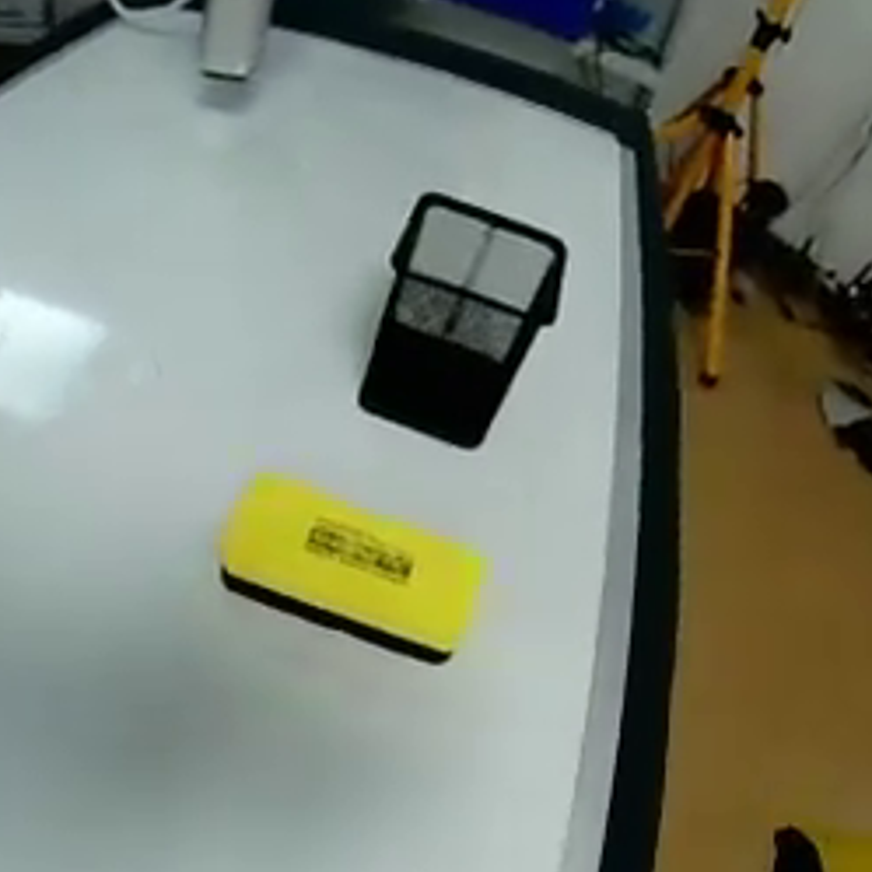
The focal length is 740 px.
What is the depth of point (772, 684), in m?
1.292
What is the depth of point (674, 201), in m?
1.676
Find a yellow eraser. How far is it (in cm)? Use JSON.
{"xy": [313, 555], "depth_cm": 31.2}
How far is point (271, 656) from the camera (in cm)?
30.9
